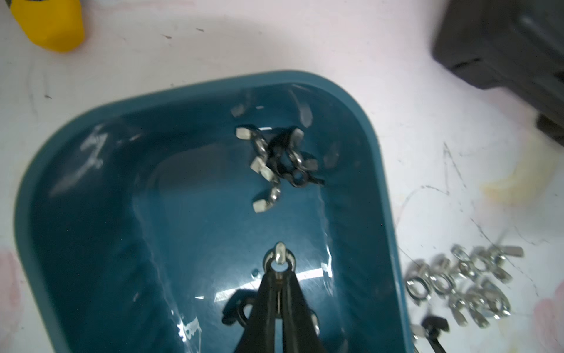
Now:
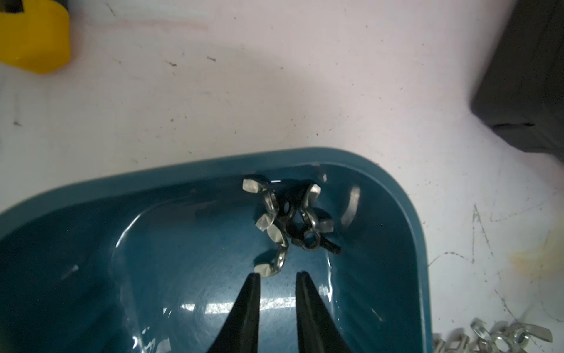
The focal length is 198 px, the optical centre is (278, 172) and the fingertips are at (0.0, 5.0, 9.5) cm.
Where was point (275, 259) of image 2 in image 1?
[269, 193]
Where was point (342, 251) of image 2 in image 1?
[326, 183]
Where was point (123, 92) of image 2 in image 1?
[130, 63]
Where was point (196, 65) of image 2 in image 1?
[187, 36]
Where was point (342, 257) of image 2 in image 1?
[326, 188]
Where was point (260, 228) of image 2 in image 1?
[254, 170]
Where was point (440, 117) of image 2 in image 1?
[405, 65]
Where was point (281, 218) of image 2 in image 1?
[272, 158]
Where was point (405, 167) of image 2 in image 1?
[378, 113]
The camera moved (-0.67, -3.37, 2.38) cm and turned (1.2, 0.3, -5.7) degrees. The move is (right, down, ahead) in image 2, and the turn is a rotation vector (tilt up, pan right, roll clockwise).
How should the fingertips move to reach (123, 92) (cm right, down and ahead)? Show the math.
Match in image 1: (130, 63)
Lens distortion: small, but non-square pixels can throw off triangulation
Estimated depth ≈ 11.2 cm
Right of the camera ≈ -8.8 cm
Down from the camera ≈ -4.3 cm
Offset = (right, down, depth) - fingertips = (-8.8, -4.3, 11.2) - (0.0, 5.0, 9.5) = (-8.8, -9.3, 1.7) cm
Would closing now pinch that exact spot? no
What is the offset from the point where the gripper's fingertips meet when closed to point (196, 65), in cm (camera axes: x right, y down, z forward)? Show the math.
Match in image 1: (187, 36)
Lens distortion: small, but non-square pixels can throw off triangulation
Estimated depth ≈ 11.9 cm
Right of the camera ≈ -5.0 cm
Down from the camera ≈ -6.0 cm
Offset = (right, down, depth) - fingertips = (-5.0, -6.0, 11.9) - (0.0, 5.0, 9.5) = (-5.0, -11.0, 2.4) cm
Would closing now pinch that exact spot? no
